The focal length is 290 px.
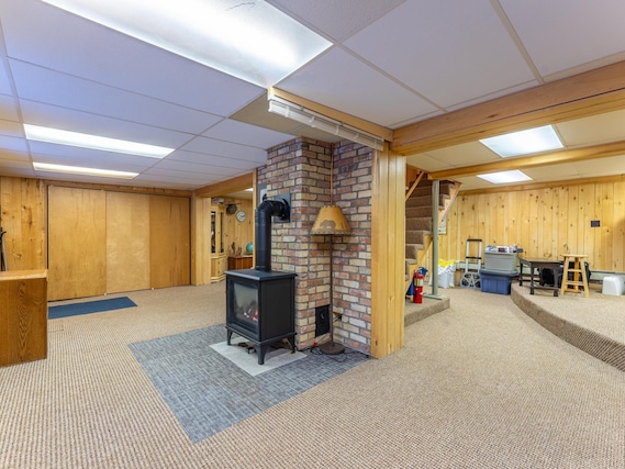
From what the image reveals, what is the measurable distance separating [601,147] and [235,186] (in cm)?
546

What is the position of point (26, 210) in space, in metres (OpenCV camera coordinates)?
(-5.15, -0.43, 5.36)

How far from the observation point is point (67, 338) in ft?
11.9

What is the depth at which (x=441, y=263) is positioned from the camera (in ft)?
23.7

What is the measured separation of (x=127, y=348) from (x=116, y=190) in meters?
4.16

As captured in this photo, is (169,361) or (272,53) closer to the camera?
(272,53)

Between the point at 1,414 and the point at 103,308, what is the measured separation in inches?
127

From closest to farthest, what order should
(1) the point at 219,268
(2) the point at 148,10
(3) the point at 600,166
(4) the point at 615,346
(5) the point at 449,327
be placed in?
(2) the point at 148,10 < (4) the point at 615,346 < (5) the point at 449,327 < (3) the point at 600,166 < (1) the point at 219,268

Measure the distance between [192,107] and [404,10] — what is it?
5.97 ft

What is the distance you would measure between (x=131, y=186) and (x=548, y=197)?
29.7 feet

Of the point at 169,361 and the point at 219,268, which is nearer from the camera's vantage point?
the point at 169,361

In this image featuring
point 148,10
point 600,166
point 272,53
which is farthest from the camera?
point 600,166

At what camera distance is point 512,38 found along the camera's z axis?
5.22 ft

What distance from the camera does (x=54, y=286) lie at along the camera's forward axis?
5.63 meters

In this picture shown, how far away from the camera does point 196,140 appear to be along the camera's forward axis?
3.38 metres

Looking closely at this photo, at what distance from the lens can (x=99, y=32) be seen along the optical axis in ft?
5.10

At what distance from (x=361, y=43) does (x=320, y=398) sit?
248 centimetres

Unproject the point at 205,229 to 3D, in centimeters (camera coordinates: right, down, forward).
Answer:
(-262, -13, 726)

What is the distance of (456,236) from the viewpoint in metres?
7.69

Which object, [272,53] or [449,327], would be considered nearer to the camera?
[272,53]

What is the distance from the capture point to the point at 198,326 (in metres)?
4.12

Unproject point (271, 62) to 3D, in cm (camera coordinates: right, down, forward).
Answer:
(-26, -109, 187)

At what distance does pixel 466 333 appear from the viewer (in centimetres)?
383
